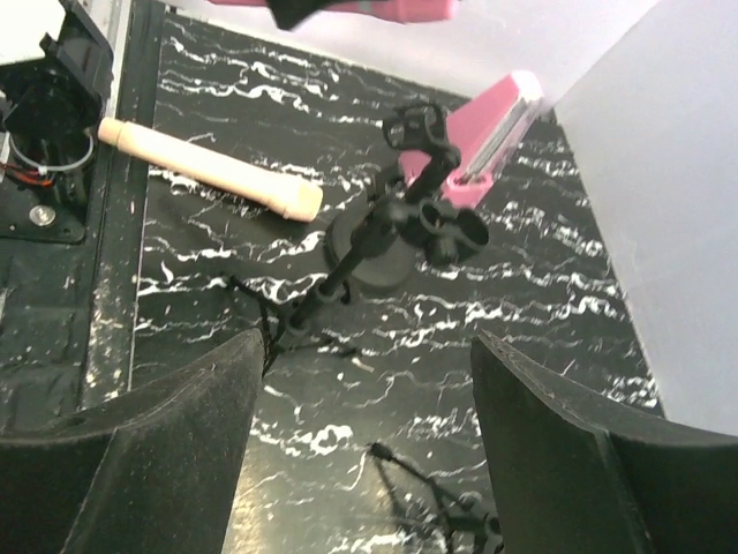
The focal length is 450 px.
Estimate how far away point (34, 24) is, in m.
0.309
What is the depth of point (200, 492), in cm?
9.6
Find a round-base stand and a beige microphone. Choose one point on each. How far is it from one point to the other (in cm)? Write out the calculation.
Round-base stand: pixel (377, 276), depth ≈ 53.4 cm
Beige microphone: pixel (293, 196), depth ≈ 49.3 cm
Gap across the image ≈ 12.6 cm
Depth gap = 53.4 - 49.3 = 4.1 cm
Distance = √(gap across the image² + depth gap²) = √(12.6² + 4.1²) = 13.3 cm
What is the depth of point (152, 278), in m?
0.433
